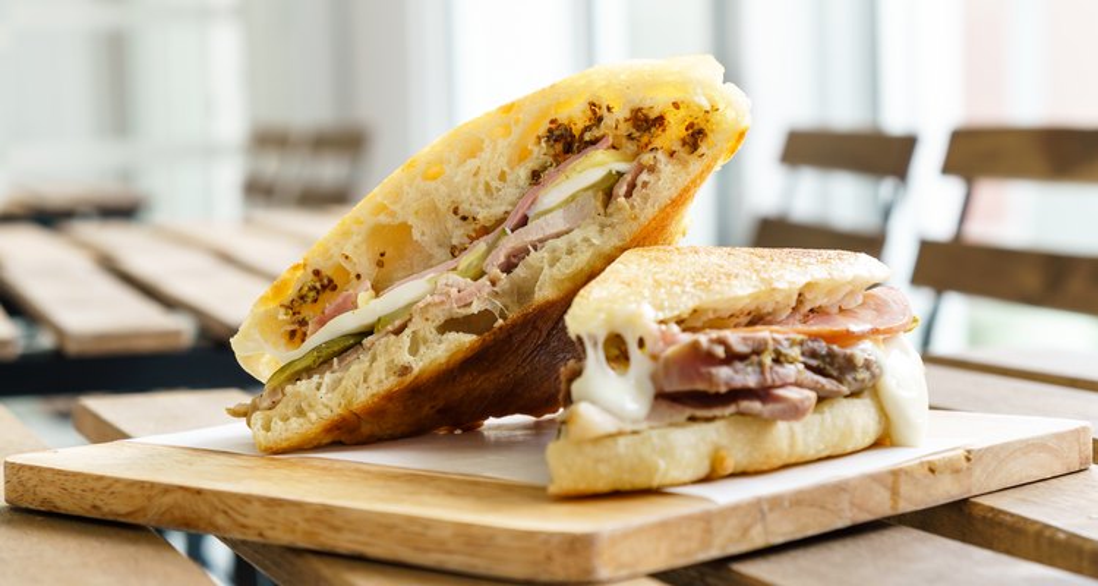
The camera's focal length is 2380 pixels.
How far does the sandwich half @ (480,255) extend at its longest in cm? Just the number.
15.6
